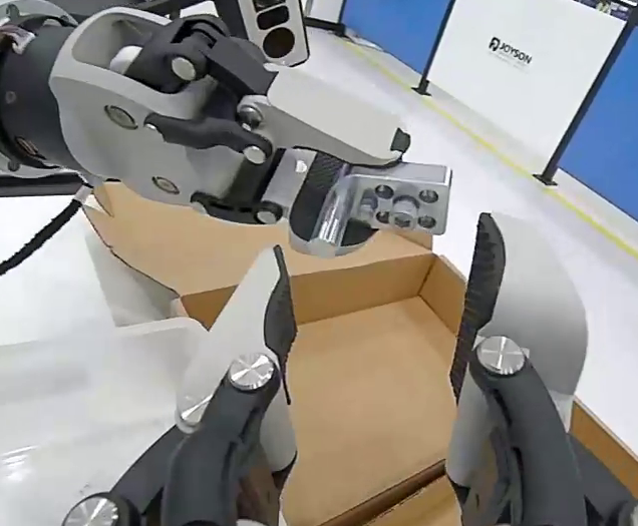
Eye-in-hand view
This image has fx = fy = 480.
From this vantage point, how far off is point 119,238? Reply in plain English. 47.2 centimetres from the camera.
Taking 100 centimetres as the threshold, is point 465,97 beyond it from the camera? Yes.
Find the distance between point 572,255 and the camera. Reply in plain English. 204.0 centimetres or so.
Who's farther from the camera here, point 128,403 or point 327,304? Reply in plain English. Point 327,304 is farther.
Looking at this photo, is point 125,64 or point 434,523 farther from where the picture was taken? Reply in plain English. My answer is point 434,523.
What distance is there between point 128,403 and point 119,238? Reply in plain English. About 15.7 centimetres apart.
Estimate the distance that separates point 572,255 and point 327,304. Reply in plain English. Straight line: 187.0 centimetres.
